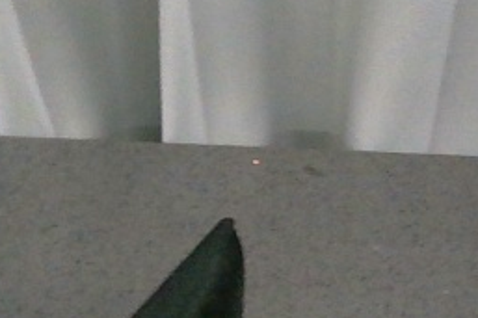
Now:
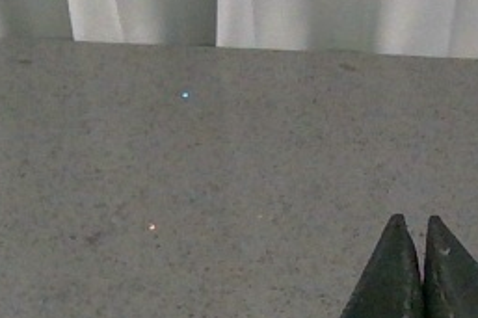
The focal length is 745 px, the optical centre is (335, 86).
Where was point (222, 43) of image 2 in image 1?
[168, 140]
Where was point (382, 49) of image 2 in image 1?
[353, 147]
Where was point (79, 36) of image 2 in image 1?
[1, 133]
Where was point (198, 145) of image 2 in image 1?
[130, 293]
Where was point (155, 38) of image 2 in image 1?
[91, 137]
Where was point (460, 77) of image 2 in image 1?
[442, 183]
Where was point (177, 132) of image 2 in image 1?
[107, 274]
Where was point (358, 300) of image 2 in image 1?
on the gripper
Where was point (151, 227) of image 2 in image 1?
out of view
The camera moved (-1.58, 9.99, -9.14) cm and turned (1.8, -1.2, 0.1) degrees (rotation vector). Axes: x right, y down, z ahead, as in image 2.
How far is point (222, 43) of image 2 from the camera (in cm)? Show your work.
Match in image 1: (168, 140)
Lens distortion: small
Without the rotation = (168, 140) rotated by (-1.8, 1.2, -0.1) degrees = (184, 164)
Disparity in y = 164 - 43 = 121 px
Pixels from centre = 164 - 86 = 78 px
Depth = (focal length * move down - pixels from centre * move ahead) / disparity = (745 * 9.99 - 78 * (-9.14)) / 121 = (7442.55 - (-712.92)) / 121 = 8155.47 / 121 = 67.4 cm
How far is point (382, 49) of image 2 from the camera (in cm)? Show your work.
Match in image 1: (353, 147)
Lens distortion: small
Without the rotation = (353, 147) rotated by (-1.8, 1.2, -0.1) degrees = (369, 171)
Disparity in y = 171 - 49 = 122 px
Pixels from centre = 171 - 86 = 85 px
Depth = (focal length * move down - pixels from centre * move ahead) / disparity = (745 * 9.99 - 85 * (-9.14)) / 122 = (7442.55 - (-776.9)) / 122 = 8219.45 / 122 = 67.4 cm
